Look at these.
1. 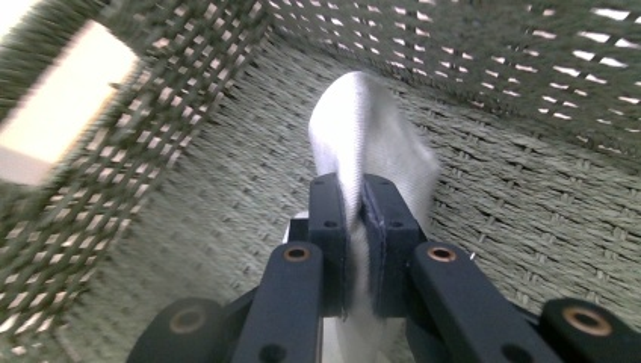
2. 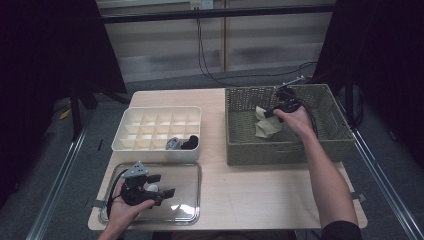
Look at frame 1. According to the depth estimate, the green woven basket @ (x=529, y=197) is 16.4 centimeters from the camera.
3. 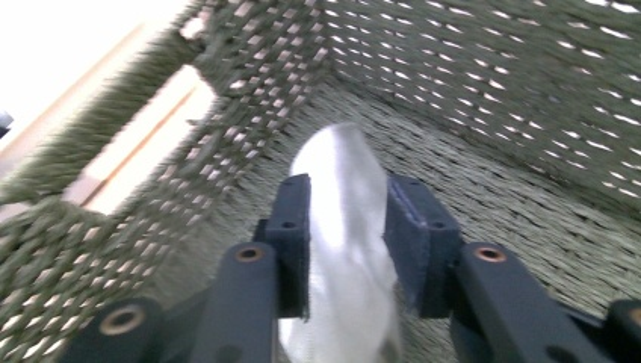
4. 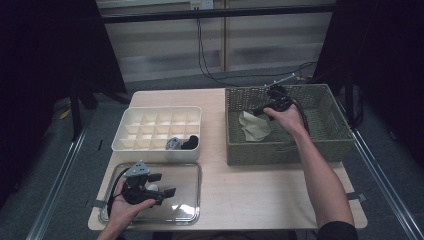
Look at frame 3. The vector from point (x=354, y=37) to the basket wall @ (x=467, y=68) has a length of 7.2 centimeters.
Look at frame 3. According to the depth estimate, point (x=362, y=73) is 22.9 centimeters from the camera.
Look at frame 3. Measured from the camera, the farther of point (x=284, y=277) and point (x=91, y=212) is point (x=91, y=212).
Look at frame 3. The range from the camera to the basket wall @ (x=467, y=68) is 16.8 centimeters.
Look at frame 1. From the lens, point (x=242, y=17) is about 21.1 centimeters away.
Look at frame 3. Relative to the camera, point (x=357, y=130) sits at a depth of 22.1 centimeters.
